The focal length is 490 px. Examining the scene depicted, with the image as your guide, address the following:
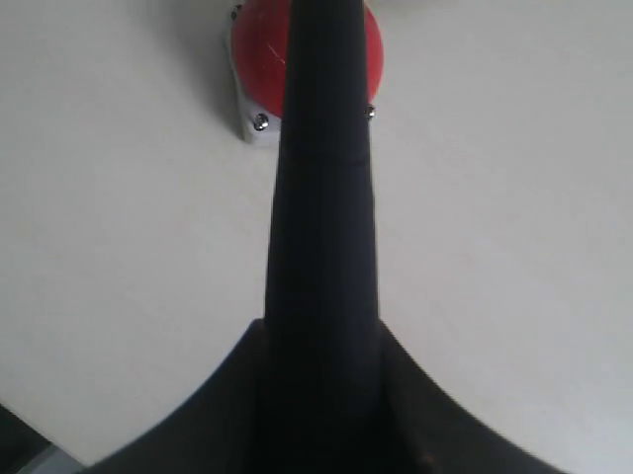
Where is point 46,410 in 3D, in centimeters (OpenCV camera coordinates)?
(-14.2, 10.2, 26.1)

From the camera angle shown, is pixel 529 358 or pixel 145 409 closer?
pixel 145 409

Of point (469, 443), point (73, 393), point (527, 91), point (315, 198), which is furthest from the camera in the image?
point (527, 91)

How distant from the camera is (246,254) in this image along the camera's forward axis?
0.986 feet

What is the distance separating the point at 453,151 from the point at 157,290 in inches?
8.63

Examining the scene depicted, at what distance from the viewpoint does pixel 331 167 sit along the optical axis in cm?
9.3

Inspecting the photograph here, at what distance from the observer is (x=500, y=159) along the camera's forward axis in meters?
0.355

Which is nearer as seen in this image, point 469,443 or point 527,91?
point 469,443

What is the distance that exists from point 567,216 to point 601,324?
0.261 feet

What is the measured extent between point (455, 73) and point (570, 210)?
0.131m

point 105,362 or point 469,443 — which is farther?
point 105,362

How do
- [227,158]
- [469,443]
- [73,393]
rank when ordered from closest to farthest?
[469,443], [73,393], [227,158]

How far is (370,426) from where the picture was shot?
0.240 ft

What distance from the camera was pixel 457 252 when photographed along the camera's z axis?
0.333 meters

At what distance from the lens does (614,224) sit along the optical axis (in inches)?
14.51

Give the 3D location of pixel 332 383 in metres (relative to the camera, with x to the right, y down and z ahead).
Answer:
(0.003, 0.028, 0.083)

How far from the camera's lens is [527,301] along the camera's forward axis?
1.112ft

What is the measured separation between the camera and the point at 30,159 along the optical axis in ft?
0.926

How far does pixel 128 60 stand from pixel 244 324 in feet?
0.586

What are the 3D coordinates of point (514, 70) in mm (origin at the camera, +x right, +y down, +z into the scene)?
(152, -112, 374)

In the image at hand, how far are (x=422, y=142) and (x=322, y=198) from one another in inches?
10.56

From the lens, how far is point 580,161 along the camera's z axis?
37.2 centimetres

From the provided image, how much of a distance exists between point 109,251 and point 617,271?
0.350 meters
